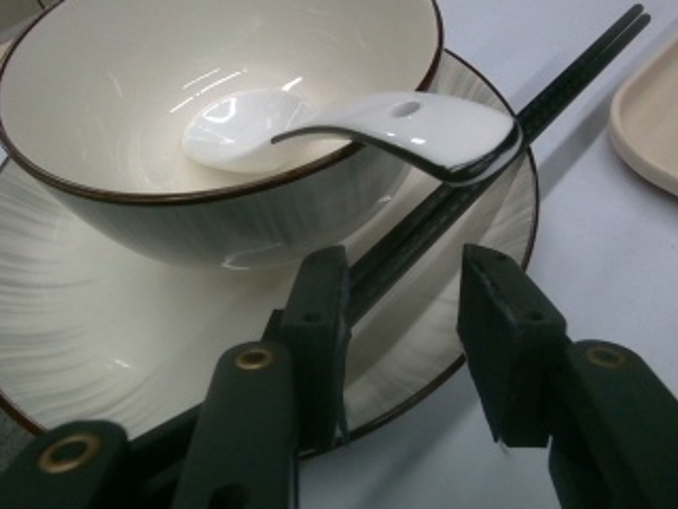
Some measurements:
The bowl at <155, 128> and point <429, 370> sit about 121 millimeters from each other.
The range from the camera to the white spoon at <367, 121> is 88 millimeters.
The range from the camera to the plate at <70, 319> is 153 millimeters.
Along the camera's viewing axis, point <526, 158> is 144 millimeters out.
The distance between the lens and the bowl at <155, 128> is 161 millimeters.
